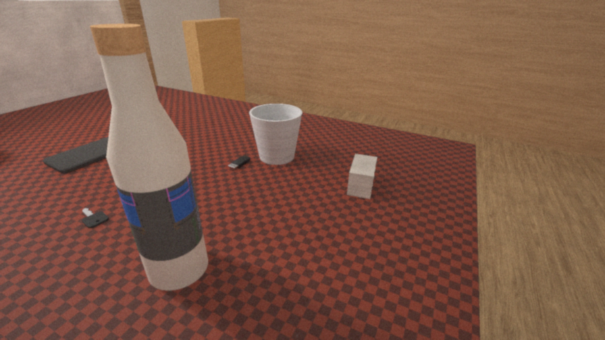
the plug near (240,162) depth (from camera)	50.4 centimeters.
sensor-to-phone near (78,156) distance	50.8 centimeters.
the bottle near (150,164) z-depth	22.8 centimeters.
